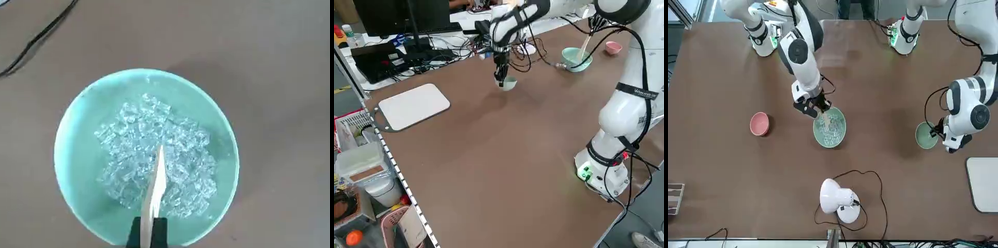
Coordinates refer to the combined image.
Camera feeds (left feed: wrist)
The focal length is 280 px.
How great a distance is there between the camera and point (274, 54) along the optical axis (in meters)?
0.35

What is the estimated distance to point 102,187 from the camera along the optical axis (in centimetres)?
34.9

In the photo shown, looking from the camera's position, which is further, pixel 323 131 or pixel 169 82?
pixel 323 131

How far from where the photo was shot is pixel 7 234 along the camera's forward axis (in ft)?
1.44

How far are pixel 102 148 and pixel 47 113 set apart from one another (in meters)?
0.12

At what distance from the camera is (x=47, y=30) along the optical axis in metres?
0.39

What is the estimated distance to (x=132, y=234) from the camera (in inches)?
5.03

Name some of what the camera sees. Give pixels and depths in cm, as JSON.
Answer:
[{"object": "flat light-tan wooden spoon", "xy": [152, 192], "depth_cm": 14.1}]

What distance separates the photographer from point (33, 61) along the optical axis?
1.303 ft

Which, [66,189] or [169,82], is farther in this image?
[66,189]

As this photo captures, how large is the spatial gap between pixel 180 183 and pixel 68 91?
0.21m

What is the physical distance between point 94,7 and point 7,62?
151 millimetres

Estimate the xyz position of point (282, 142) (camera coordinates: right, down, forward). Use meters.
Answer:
(0.154, 0.024, 0.361)

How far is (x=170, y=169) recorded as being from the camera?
1.113 ft

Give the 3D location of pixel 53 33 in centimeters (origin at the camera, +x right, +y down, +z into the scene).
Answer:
(-15.5, -12.5, 38.7)

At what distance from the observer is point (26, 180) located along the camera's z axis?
42.0 cm

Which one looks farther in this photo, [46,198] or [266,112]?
[46,198]

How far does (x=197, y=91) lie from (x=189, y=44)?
0.389ft
